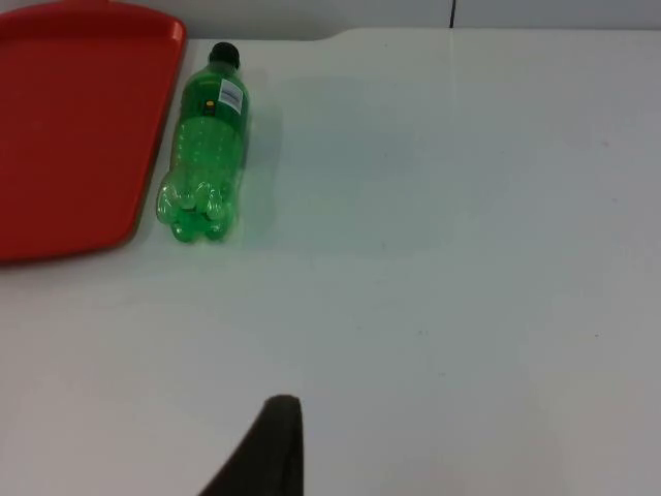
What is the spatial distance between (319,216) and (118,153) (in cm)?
20.5

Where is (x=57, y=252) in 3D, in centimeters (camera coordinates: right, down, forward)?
(-21.3, -1.1, 49.7)

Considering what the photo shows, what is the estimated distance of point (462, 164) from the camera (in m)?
0.565

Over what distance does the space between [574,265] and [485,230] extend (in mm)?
72

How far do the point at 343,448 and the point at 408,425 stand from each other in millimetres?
45

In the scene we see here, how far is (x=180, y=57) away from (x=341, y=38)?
0.583 feet

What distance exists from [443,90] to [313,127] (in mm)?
141

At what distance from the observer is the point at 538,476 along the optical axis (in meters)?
0.382

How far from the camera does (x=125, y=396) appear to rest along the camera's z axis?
42.7 cm

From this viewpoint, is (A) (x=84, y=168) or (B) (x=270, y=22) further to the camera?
(B) (x=270, y=22)

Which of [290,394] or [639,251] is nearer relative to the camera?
[290,394]

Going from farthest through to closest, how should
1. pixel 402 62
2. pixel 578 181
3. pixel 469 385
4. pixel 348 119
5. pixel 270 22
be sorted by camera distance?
pixel 270 22 → pixel 402 62 → pixel 348 119 → pixel 578 181 → pixel 469 385

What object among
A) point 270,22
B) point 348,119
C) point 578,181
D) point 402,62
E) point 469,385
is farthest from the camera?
point 270,22

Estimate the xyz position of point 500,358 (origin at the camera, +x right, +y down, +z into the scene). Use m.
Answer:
(0.118, 0.063, 0.436)

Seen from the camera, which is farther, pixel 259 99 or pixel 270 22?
pixel 270 22

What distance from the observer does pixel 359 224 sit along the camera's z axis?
522mm

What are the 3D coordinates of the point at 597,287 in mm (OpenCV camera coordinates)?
(199, 16, 472)

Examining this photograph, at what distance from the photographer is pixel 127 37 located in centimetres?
71.3

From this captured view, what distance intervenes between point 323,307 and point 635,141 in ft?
1.098

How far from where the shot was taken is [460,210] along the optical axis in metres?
0.529

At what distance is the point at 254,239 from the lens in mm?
516

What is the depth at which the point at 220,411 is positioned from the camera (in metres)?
0.417

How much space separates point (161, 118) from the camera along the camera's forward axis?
61.0cm
